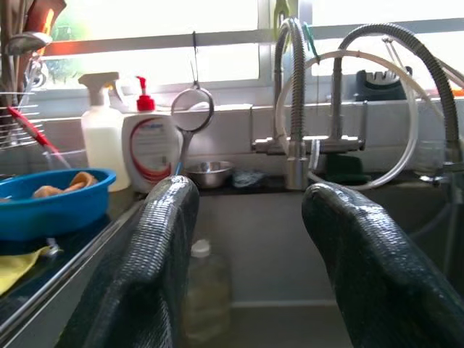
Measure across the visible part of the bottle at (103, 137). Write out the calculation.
Actual span ≈ 20.0 cm
Endpoints: (97, 73), (109, 191)
Apparent span = √((109 - 97)² + (191 - 73)²) = 119 px
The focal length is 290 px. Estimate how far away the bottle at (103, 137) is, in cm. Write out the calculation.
Depth = focal length · actual span / apparent span = 290 · 20.0 / 119 = 48.7 cm
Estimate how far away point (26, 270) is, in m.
0.260
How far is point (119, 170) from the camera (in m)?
0.501
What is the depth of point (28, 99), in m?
0.498
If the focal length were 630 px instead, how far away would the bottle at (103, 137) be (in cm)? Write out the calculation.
Depth = focal length · actual span / apparent span = 630 · 20.0 / 119 = 105.9 cm
